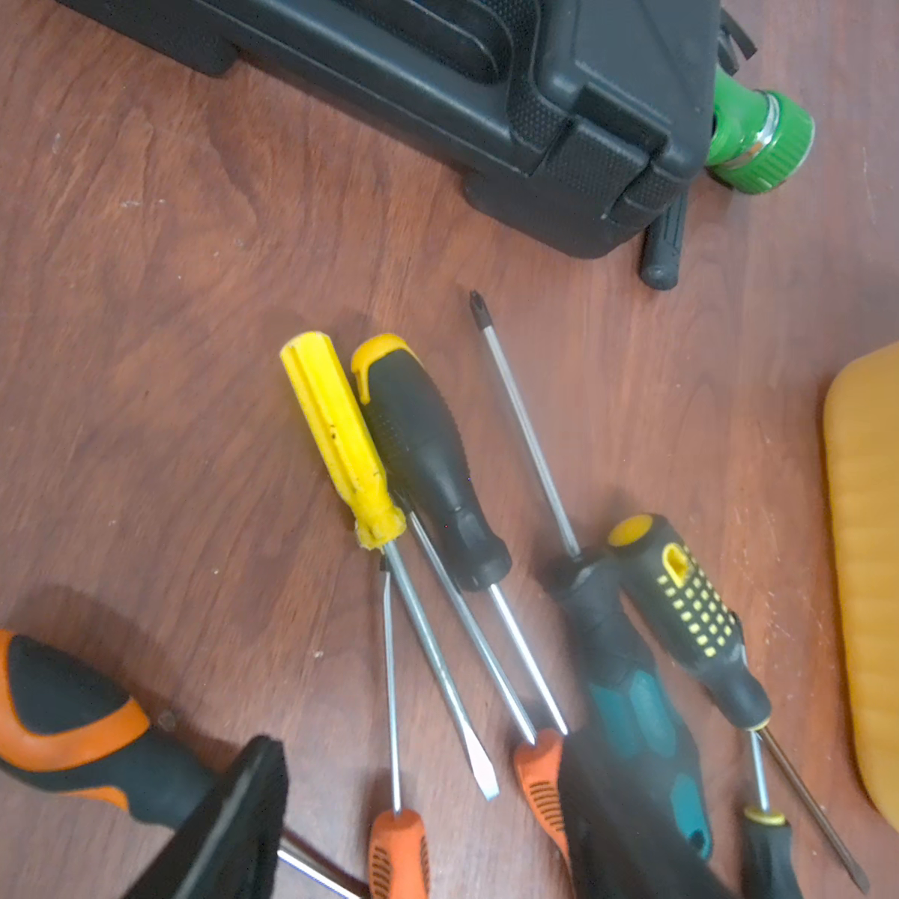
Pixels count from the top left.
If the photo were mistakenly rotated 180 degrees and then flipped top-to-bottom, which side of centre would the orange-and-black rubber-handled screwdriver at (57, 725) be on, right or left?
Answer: right
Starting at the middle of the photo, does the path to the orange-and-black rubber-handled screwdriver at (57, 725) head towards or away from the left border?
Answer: towards
